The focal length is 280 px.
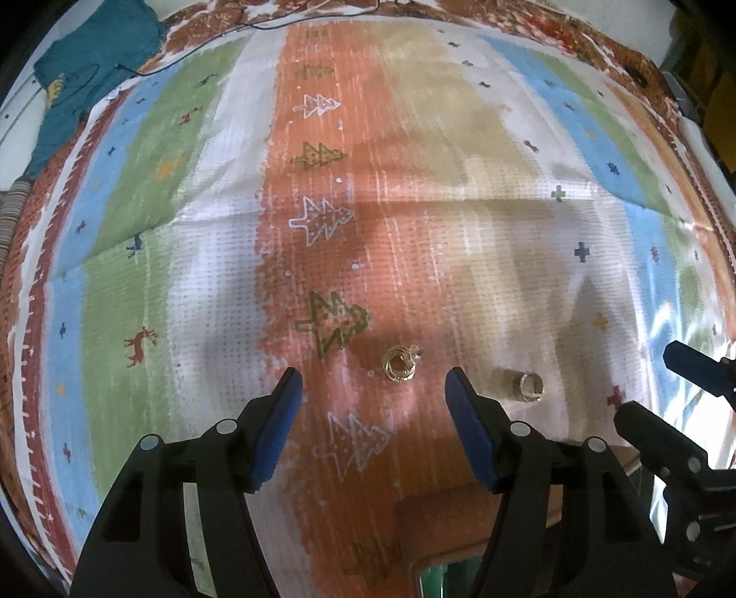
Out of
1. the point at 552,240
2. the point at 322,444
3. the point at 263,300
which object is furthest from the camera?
the point at 552,240

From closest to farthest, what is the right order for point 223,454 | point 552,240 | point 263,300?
point 223,454, point 263,300, point 552,240

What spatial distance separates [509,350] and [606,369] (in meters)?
0.089

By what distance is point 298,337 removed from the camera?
0.499ft

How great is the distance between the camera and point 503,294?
0.551 feet

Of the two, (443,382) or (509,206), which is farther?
(509,206)

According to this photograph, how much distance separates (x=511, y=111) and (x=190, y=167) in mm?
317

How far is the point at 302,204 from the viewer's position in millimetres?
176

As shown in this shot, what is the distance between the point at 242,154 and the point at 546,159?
26.7cm

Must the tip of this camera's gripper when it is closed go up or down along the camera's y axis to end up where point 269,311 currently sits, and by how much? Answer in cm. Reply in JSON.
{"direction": "up", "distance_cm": 3.0}

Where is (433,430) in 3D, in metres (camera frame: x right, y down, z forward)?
(0.034, 0.071, 0.145)

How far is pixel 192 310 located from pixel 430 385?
15.0cm

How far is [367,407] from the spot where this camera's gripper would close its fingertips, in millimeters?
26

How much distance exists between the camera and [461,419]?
94mm

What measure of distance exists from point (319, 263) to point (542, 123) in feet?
0.924

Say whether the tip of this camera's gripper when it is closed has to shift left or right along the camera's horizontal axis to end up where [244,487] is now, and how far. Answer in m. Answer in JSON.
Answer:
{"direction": "left", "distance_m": 0.034}

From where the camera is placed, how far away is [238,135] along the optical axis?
0.195 metres

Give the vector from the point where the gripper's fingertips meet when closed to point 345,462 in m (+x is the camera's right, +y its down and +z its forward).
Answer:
(-0.014, 0.050, 0.003)

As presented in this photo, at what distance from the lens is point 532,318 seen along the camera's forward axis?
16.4 cm

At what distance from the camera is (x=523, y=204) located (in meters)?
0.184

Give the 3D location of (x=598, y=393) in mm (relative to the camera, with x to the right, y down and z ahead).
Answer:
(161, 64, 147)

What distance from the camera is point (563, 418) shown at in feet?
0.485

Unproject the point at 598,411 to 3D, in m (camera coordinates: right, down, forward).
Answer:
(0.161, 0.078, 0.143)

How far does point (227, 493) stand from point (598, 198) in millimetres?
315

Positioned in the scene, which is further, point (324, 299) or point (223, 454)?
point (324, 299)

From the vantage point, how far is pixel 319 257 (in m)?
0.167

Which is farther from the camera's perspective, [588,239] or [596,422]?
[588,239]
